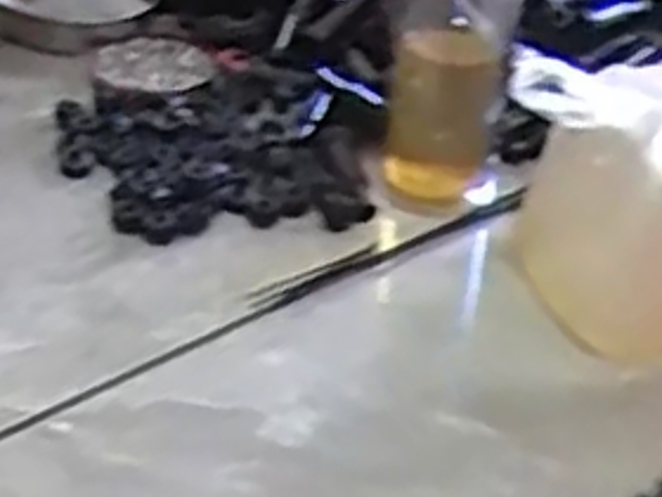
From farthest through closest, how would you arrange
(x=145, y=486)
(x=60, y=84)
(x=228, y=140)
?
(x=60, y=84) → (x=228, y=140) → (x=145, y=486)

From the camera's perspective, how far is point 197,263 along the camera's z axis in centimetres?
71.3

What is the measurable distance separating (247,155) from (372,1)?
0.496 ft

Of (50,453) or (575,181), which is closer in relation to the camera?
(50,453)

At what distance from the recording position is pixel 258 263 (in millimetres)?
715

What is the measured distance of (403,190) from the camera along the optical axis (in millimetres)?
775

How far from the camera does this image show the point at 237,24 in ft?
2.976

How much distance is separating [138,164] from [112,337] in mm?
139

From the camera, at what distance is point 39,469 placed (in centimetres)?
58.7

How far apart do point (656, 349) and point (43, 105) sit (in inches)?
15.58

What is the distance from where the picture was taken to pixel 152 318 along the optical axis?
2.200 feet

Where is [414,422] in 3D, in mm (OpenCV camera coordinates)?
(37, 78, 624)

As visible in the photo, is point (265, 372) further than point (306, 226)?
No

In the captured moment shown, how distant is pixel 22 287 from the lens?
0.683m

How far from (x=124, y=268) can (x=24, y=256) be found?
2.07 inches

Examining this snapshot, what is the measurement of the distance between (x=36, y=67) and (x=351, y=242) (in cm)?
28.0

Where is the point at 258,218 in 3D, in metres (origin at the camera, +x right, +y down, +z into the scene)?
(-0.039, -0.016, 0.751)

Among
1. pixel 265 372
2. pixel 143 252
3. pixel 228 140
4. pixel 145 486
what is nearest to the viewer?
pixel 145 486

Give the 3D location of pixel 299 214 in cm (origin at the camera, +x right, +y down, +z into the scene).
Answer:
(-1.8, -1.9, 75.4)

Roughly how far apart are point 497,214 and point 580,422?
174 mm

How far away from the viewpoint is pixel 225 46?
905mm

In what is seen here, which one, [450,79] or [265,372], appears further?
[450,79]

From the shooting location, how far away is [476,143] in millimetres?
775
